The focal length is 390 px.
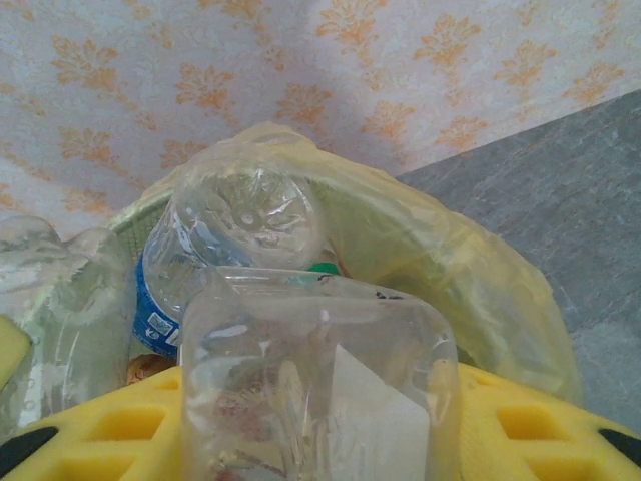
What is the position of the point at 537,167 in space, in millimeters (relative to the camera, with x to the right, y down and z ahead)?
(238, -78, 435)

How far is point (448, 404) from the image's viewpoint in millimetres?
71

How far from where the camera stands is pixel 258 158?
0.539ft

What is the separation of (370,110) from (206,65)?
0.541ft

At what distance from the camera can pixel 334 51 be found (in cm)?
34.3

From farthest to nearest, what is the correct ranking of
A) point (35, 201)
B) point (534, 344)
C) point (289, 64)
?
point (35, 201) → point (289, 64) → point (534, 344)

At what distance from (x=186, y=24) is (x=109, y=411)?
0.317m

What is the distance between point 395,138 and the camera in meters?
0.444

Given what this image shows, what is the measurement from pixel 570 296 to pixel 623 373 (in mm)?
74

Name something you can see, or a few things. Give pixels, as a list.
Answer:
- square clear bottle [310,371]

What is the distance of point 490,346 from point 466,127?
38.3 cm

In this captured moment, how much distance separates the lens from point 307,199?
0.505 feet

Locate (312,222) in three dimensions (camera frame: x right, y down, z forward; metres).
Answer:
(-0.004, -0.006, 0.152)

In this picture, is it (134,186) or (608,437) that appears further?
(134,186)

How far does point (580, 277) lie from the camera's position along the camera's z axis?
1.220 ft

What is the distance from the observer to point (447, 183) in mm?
469

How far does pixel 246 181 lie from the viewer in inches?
6.24

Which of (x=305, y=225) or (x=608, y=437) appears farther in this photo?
(x=305, y=225)
